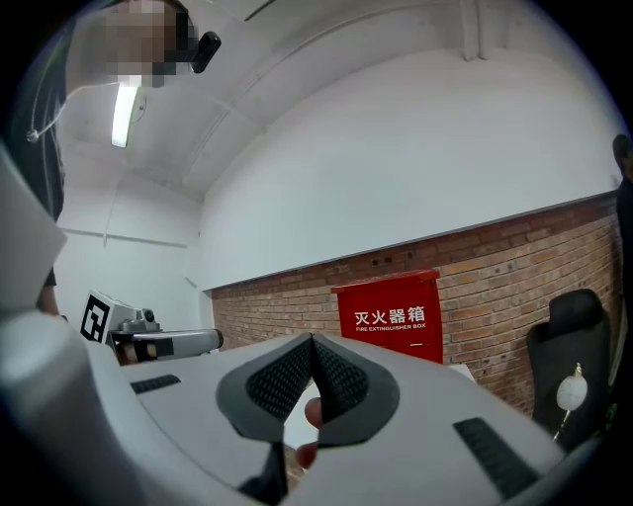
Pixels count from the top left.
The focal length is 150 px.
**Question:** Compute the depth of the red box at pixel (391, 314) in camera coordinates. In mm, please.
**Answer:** 429 millimetres

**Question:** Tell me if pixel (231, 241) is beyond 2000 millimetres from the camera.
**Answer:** no

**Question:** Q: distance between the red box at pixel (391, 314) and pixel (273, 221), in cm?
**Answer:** 101.1 centimetres

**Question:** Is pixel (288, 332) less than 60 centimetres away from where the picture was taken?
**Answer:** no

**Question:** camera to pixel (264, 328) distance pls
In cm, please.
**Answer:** 130.5 centimetres

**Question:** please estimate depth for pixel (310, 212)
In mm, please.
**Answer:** 945 millimetres

